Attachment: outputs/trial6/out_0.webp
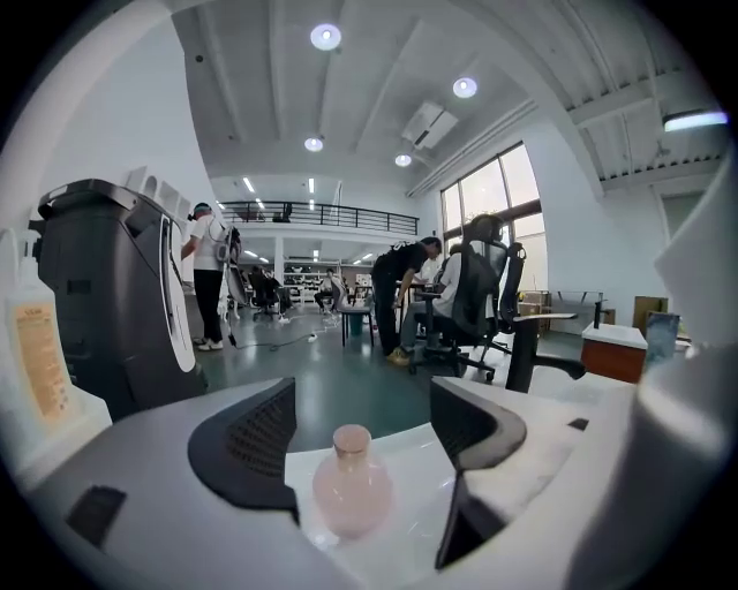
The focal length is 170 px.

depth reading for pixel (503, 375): 117 centimetres
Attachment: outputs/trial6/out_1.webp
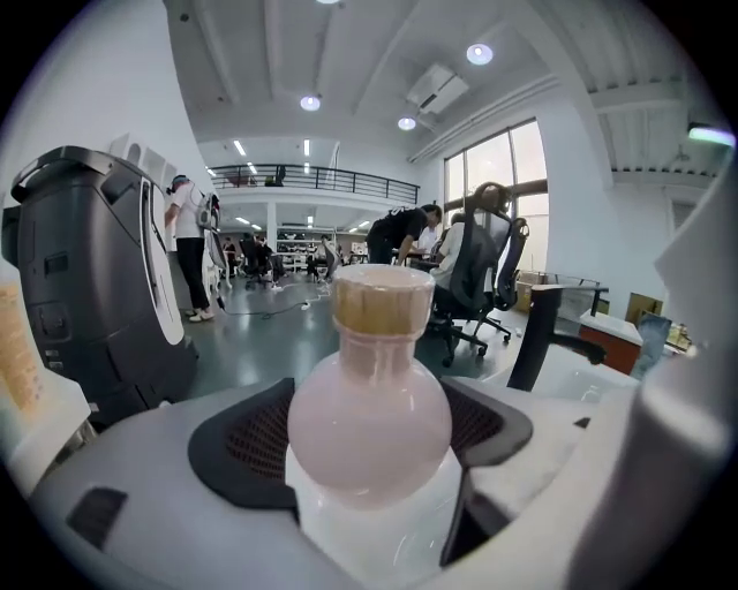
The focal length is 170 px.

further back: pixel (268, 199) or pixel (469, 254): pixel (268, 199)
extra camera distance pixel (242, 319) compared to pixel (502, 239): 67 centimetres
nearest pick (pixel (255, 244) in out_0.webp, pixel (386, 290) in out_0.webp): pixel (386, 290) in out_0.webp
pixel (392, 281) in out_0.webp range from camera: 166 centimetres
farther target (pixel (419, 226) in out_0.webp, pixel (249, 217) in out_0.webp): pixel (419, 226) in out_0.webp
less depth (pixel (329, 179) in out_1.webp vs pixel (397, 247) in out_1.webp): pixel (397, 247) in out_1.webp
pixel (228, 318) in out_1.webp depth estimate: 165 centimetres
